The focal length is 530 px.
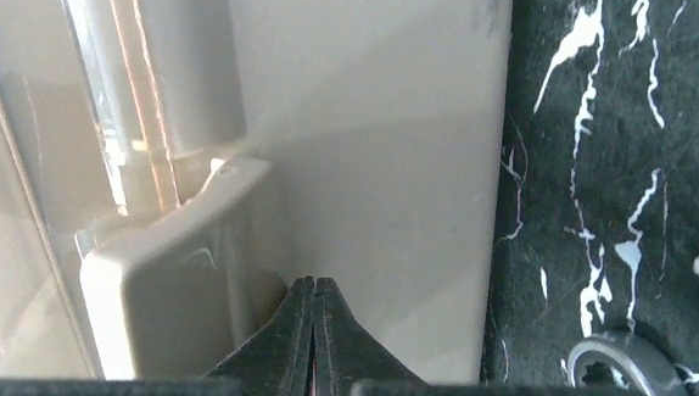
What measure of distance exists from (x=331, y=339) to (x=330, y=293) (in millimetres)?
28

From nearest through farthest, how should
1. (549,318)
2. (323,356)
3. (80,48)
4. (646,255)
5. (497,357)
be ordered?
(323,356) < (80,48) < (646,255) < (549,318) < (497,357)

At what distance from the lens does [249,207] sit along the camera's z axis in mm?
123

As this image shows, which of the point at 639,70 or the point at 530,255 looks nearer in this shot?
the point at 639,70

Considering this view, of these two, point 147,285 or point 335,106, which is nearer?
point 147,285

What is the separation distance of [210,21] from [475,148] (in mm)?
90

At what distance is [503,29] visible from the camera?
0.514 feet

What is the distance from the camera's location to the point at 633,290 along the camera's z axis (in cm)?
14.2

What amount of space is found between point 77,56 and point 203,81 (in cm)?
2.8

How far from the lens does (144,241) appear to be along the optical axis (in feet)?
0.326

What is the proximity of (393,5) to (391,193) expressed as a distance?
0.052 meters

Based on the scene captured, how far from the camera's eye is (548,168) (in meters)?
0.165

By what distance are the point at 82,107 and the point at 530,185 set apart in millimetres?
135

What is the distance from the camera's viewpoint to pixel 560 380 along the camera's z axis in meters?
0.178

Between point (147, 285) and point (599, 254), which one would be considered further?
point (599, 254)

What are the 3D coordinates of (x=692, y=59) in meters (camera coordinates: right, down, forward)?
(0.072, -0.029, 0.115)

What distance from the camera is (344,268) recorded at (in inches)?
6.26

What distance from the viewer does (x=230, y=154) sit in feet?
0.423

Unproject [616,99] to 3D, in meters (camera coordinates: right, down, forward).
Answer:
(0.067, -0.025, 0.136)

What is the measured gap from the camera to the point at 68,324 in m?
0.155

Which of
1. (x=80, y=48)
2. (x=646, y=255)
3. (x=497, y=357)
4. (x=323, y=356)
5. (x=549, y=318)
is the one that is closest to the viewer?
(x=323, y=356)

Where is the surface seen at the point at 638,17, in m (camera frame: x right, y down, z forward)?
(0.067, -0.041, 0.126)

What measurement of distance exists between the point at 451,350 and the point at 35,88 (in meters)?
0.162
